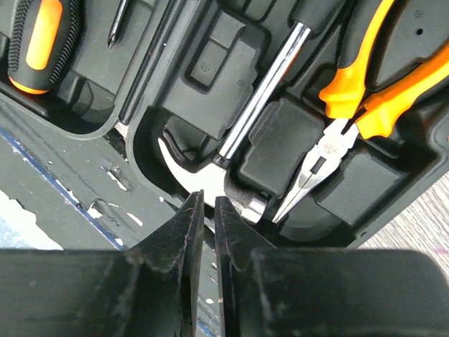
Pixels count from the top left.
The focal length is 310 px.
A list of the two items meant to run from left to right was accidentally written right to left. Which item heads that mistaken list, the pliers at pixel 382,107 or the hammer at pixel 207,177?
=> the pliers
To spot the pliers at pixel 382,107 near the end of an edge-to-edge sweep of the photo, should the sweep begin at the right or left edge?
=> left
